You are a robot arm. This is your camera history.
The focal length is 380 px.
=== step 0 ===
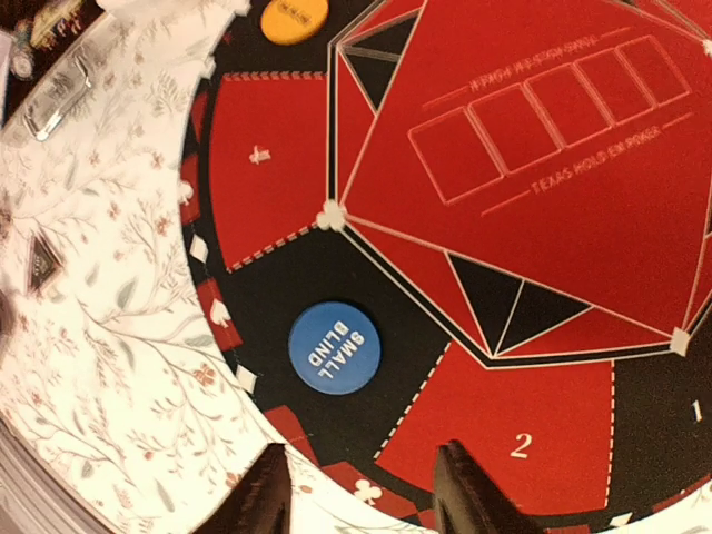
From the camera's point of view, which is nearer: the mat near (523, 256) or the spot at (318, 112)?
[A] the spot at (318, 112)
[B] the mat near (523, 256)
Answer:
B
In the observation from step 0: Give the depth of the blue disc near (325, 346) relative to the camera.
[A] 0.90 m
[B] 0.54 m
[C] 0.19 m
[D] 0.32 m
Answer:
C
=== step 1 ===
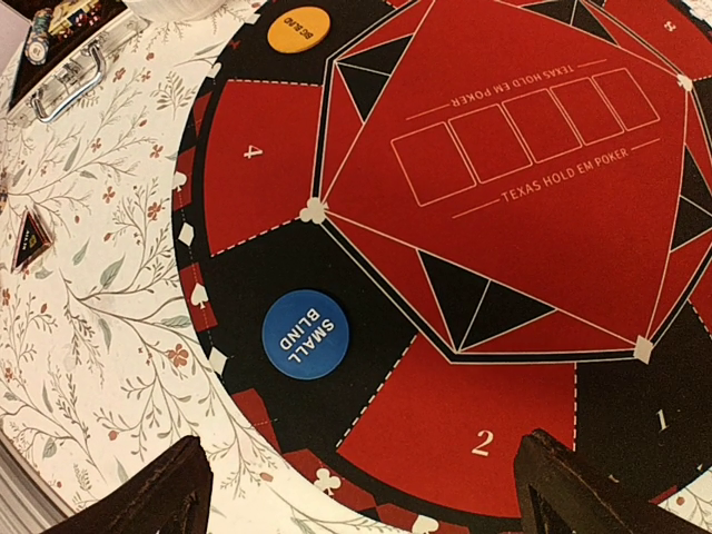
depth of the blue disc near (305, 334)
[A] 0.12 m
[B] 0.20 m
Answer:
B
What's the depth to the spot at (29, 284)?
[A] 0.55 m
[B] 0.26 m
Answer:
B
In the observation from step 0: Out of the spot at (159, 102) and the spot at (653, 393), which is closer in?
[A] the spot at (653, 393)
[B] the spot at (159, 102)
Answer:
A
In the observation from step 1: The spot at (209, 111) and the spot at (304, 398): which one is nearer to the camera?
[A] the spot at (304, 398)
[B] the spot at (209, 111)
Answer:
A
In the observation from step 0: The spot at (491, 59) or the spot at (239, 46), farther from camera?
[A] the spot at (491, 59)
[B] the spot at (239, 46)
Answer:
B
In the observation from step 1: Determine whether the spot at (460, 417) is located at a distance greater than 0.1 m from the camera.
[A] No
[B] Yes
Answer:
B
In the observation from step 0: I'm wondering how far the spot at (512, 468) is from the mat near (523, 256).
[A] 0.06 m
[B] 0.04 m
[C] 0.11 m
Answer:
C
